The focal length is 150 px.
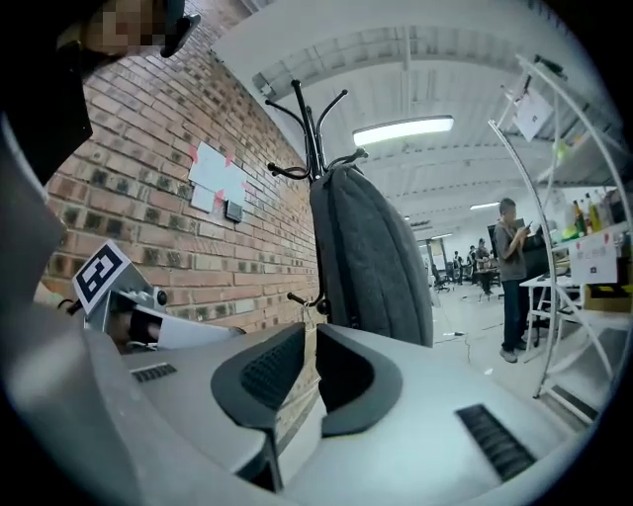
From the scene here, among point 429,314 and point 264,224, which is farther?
point 264,224

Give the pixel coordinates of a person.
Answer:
(513, 267)

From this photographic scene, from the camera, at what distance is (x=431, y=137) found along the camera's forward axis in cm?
150.4

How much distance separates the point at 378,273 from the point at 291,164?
4.622ft

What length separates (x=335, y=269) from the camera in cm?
17.2

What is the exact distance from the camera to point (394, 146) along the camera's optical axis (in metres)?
1.790

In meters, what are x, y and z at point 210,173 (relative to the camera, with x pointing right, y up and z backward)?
(-0.437, 0.329, -0.517)

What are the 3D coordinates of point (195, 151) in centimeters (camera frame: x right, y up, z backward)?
(-47.9, 40.4, -44.4)

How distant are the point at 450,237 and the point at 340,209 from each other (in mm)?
5090

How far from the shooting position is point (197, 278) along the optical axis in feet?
1.439

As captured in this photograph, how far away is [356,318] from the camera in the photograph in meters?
0.152

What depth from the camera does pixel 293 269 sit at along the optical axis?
3.463ft

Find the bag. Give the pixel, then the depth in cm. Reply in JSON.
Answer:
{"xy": [371, 257], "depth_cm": 16.1}

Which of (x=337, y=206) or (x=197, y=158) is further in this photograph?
(x=197, y=158)

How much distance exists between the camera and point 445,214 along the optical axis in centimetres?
319.9

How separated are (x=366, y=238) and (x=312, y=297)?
1186mm

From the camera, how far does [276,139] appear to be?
1067mm

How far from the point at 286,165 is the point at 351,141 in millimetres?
1220

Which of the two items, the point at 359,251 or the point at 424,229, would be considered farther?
the point at 424,229
